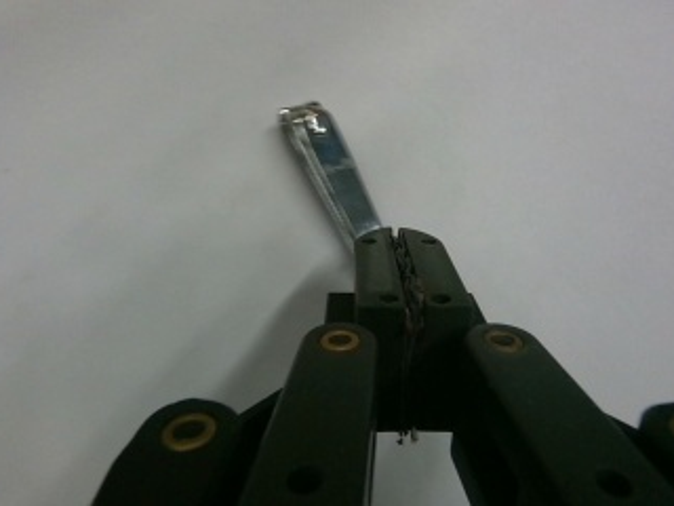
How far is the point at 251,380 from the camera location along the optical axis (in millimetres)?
110

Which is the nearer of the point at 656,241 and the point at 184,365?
the point at 184,365

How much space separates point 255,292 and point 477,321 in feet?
0.195

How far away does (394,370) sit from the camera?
3.03 inches

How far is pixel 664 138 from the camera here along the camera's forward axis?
15.0cm

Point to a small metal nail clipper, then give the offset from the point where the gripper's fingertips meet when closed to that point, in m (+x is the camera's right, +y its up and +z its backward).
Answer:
(331, 176), offset (-0.015, 0.029, -0.013)

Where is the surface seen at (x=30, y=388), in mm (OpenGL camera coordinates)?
(-70, -31, -106)

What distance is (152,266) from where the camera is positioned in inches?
4.69

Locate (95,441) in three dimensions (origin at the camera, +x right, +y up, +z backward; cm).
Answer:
(-5.3, -4.2, -10.2)

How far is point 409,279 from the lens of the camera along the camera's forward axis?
0.085 meters

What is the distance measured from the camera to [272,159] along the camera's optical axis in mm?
135

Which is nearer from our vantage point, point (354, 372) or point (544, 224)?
point (354, 372)

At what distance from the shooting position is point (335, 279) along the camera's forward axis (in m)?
0.121

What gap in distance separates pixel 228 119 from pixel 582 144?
0.113 metres

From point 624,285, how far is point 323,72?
0.368 ft

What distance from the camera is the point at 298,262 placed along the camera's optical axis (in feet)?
0.402

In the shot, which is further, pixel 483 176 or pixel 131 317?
pixel 483 176
